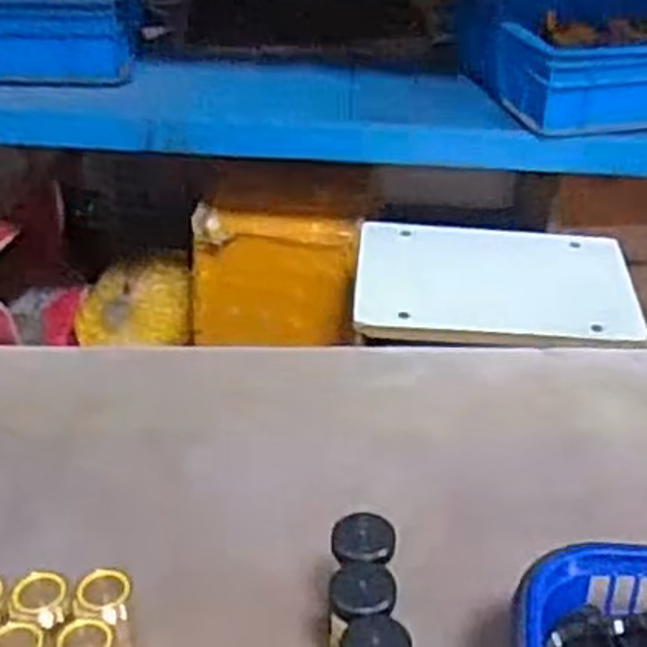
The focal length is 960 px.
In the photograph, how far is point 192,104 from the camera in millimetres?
1624

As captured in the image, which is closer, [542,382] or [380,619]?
[380,619]

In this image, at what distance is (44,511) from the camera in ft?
1.941

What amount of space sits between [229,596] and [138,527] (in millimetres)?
74

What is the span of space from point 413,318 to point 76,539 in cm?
57.8

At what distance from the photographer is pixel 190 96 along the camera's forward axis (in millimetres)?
1619

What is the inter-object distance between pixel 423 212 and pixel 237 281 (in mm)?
502

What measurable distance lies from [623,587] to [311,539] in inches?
7.64

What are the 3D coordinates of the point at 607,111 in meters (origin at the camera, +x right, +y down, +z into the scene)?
(0.377, -0.280, 1.260)

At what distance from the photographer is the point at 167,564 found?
1.857 ft

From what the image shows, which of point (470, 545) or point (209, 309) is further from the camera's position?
point (209, 309)

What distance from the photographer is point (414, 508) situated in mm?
623

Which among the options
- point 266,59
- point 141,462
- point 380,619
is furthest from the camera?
point 266,59

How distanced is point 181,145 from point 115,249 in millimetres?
263

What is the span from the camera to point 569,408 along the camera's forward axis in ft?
2.301

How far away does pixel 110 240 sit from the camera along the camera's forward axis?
1.789 metres

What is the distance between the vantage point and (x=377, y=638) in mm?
456

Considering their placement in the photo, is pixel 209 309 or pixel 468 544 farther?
pixel 209 309

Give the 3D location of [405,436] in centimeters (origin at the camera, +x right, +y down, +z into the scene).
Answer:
(5.8, 8.0, 67.0)

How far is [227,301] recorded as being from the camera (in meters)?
1.432

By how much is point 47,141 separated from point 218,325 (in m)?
0.427

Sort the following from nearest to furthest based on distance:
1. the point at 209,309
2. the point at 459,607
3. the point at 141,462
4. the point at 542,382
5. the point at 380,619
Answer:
the point at 380,619, the point at 459,607, the point at 141,462, the point at 542,382, the point at 209,309

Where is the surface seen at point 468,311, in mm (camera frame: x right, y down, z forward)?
(167, -14, 1091)
